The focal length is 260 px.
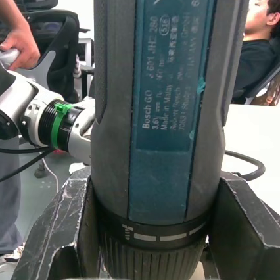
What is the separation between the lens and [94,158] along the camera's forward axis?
0.070 metres

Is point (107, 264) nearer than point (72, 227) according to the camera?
No

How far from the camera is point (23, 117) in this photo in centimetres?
28.2

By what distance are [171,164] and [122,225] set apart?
2.3 centimetres

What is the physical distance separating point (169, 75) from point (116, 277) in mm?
66

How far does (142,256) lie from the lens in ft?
0.245

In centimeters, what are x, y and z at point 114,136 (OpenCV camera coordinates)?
(-0.6, -0.1, 6.3)

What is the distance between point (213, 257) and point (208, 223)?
1.1cm

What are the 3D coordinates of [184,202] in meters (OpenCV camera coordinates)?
(0.012, 0.016, 0.068)

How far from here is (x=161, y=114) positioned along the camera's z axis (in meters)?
0.060

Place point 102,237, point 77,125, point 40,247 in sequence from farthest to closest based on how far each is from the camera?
point 77,125 > point 102,237 > point 40,247

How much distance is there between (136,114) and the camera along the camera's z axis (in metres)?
0.061

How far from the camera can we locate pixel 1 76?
0.269 metres

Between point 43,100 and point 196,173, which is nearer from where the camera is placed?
point 196,173

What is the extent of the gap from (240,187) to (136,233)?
31 mm

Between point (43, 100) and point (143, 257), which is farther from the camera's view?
point (43, 100)

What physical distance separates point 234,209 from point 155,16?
0.163 feet

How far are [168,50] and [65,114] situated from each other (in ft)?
0.762

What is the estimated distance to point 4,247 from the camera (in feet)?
2.708

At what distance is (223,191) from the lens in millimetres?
72

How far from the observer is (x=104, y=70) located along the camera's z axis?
6.1cm

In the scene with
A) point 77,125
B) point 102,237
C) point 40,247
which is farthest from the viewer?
point 77,125

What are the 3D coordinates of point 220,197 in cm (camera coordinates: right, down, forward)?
(2.3, 1.6, 7.3)
